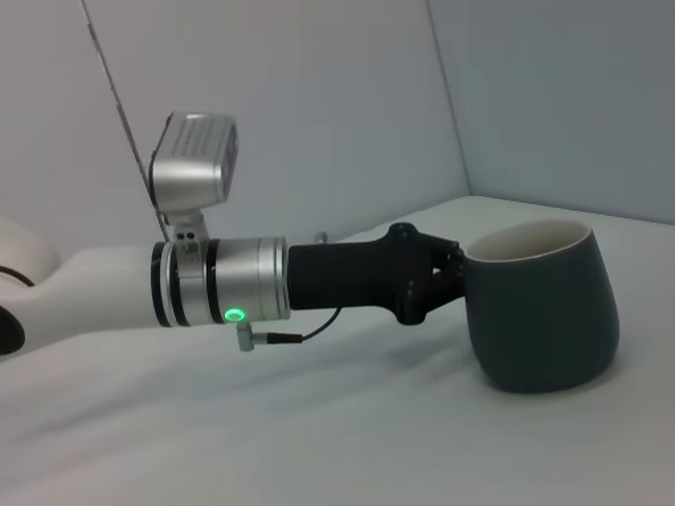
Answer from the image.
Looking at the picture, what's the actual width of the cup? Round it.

The real width of the cup is roughly 9 cm.

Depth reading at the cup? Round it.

The cup appears at a camera distance of 48 cm.

